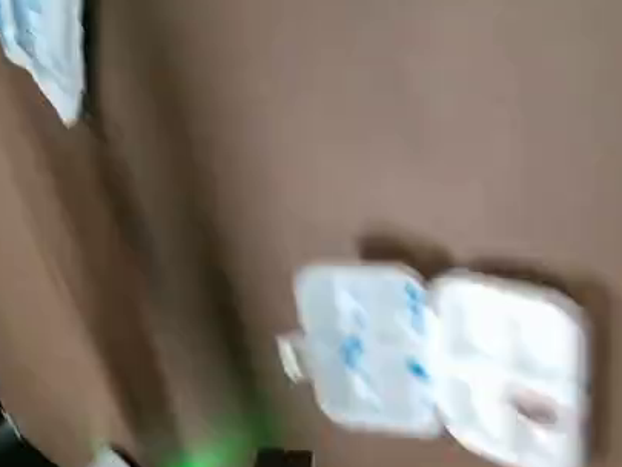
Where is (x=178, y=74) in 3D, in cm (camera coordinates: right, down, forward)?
(-8.7, -10.5, 40.2)

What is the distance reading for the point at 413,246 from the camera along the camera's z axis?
1.067 feet

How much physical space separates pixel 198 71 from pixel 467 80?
0.189 meters

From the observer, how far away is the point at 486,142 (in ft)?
0.890

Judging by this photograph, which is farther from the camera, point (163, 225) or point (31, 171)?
point (31, 171)

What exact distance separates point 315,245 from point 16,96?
37.9 cm

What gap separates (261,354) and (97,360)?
36.2cm

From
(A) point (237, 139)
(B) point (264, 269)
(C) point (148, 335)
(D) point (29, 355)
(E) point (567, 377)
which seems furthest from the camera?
(D) point (29, 355)

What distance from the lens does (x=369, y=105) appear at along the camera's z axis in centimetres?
30.7

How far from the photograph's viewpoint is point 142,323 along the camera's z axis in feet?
2.010

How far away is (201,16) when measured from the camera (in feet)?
1.195

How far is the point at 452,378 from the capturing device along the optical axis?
0.324 metres

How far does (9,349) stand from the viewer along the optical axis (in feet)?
3.413

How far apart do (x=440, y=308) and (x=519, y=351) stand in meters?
0.045

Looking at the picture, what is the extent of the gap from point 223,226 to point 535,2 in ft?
0.883

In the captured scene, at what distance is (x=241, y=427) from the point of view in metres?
0.558

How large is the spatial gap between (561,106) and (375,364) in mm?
181

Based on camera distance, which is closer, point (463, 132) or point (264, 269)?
point (463, 132)

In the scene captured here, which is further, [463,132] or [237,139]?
[237,139]

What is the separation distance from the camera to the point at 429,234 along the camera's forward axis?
1.033 ft

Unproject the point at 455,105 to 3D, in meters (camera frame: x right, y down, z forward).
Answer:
(0.066, -0.059, 0.275)

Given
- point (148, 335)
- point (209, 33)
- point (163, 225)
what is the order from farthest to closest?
1. point (148, 335)
2. point (163, 225)
3. point (209, 33)

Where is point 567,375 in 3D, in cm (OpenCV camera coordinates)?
(12.1, 6.7, 27.4)
